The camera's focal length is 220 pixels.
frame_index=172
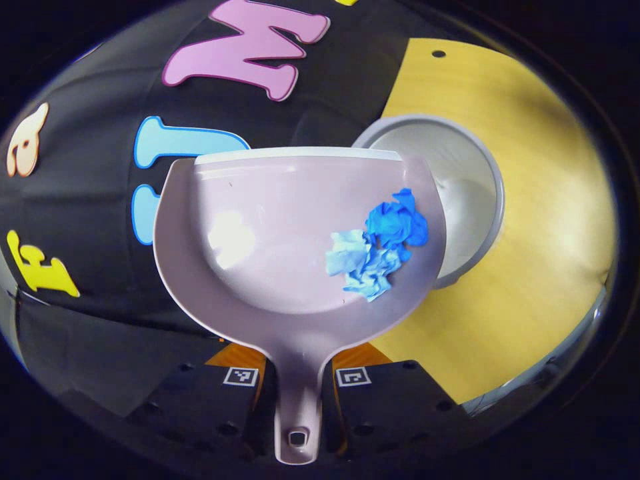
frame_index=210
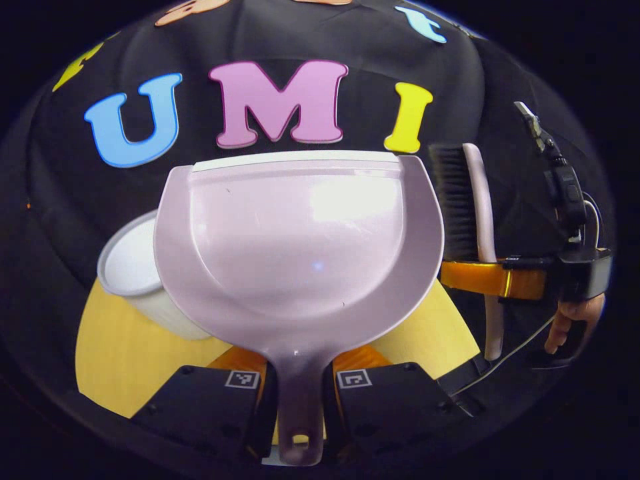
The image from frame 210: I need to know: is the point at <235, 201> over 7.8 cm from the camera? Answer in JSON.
{"answer": true}
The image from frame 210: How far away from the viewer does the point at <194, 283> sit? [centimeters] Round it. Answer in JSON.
{"answer_cm": 12}
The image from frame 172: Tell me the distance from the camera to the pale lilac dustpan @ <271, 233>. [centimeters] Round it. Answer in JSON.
{"answer_cm": 14}
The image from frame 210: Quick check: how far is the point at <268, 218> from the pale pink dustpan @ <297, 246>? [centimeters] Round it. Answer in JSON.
{"answer_cm": 3}
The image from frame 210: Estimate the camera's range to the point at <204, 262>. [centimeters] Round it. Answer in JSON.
{"answer_cm": 13}
